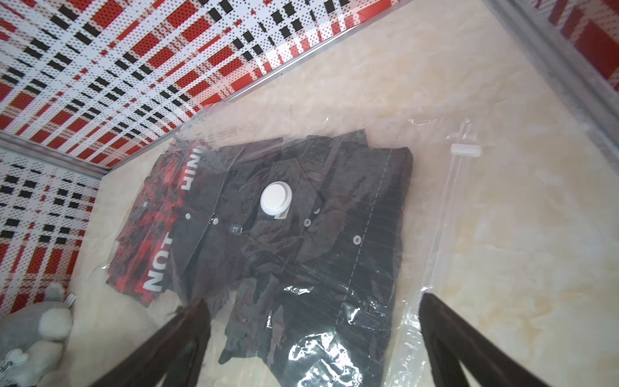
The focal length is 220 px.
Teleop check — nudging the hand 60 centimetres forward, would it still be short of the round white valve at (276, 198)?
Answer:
No.
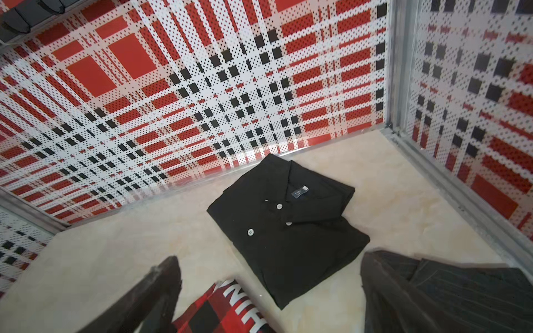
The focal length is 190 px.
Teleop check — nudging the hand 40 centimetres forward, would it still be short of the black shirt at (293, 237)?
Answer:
No.
